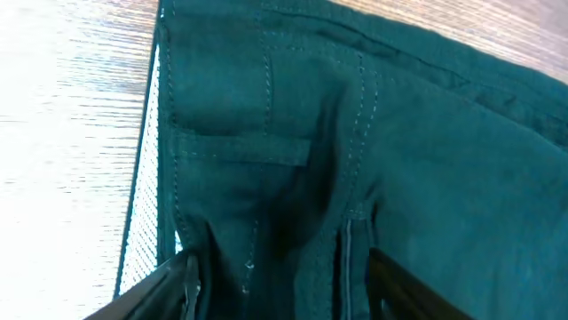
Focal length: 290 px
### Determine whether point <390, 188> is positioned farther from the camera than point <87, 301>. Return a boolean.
True

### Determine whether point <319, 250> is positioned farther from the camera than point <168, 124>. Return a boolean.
True

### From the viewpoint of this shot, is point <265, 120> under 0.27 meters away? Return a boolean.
True

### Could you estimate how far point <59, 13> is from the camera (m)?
Roughly 0.108 meters.

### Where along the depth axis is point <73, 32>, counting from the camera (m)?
Roughly 0.110 meters.

